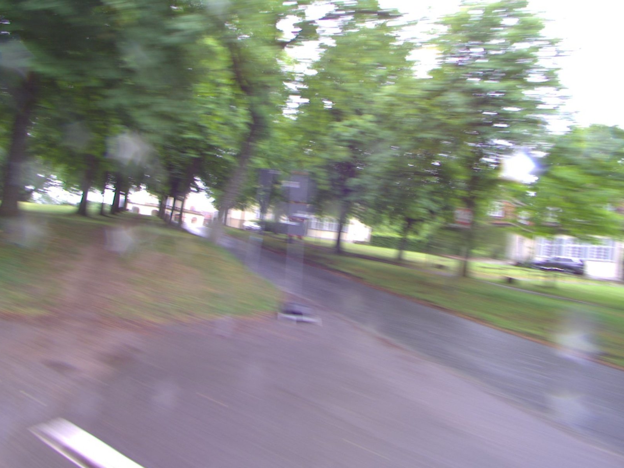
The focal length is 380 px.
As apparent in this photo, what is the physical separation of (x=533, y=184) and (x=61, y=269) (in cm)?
1640

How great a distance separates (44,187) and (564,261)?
85.6 m

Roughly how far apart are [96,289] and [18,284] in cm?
116

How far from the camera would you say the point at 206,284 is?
26.2 feet

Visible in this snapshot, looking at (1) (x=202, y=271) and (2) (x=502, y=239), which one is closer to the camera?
(1) (x=202, y=271)

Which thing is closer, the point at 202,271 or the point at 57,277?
the point at 57,277

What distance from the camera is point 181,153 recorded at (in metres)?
26.8

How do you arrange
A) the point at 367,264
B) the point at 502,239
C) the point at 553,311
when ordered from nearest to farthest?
the point at 553,311
the point at 367,264
the point at 502,239

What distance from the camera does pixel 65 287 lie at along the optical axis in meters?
6.32

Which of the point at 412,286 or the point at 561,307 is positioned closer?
the point at 561,307

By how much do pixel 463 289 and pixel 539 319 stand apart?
3382mm

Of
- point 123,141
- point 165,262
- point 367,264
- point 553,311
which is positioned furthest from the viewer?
point 367,264

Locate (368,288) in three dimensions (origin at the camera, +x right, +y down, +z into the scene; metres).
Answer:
(2.20, 2.07, 15.08)

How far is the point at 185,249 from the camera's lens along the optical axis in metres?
9.43

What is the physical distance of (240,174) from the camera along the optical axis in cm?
1107

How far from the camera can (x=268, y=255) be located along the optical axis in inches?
960

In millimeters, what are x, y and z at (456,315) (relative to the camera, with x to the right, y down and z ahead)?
(4303, 2344, 11592)

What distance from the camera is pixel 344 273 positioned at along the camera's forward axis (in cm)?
1954

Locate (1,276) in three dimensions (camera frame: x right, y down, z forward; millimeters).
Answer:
(-5206, 686, 6232)

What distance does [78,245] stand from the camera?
7.91m

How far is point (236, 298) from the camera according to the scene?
26.5 ft

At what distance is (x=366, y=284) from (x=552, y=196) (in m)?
8.46

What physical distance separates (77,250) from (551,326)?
452 inches
